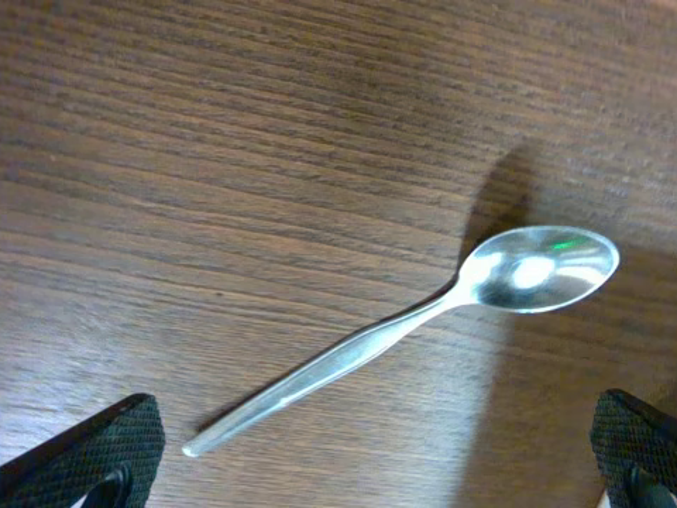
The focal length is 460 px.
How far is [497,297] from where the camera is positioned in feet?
0.415

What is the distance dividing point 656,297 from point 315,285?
0.349 ft

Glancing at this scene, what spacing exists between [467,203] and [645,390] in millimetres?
95

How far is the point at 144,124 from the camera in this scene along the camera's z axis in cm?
11.8

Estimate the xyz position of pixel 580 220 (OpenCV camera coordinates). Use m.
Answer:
(0.070, -0.010, 0.126)

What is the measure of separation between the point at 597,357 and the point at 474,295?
0.051 meters

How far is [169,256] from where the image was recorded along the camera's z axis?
130 mm

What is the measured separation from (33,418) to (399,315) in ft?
0.389

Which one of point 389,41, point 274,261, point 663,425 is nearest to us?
point 663,425

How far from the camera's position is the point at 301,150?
120 millimetres

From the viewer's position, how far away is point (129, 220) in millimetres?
127

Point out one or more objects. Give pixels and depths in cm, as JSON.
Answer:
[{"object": "loose spoon", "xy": [532, 271], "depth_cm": 11.7}, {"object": "table", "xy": [140, 141], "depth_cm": 12.0}]

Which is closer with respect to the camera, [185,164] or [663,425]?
[663,425]

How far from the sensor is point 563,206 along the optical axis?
12.4cm

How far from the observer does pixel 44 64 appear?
11.3cm

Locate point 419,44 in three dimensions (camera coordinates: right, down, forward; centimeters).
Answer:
(2.0, -5.1, 11.0)

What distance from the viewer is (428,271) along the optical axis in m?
0.132

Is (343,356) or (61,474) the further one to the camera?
(343,356)
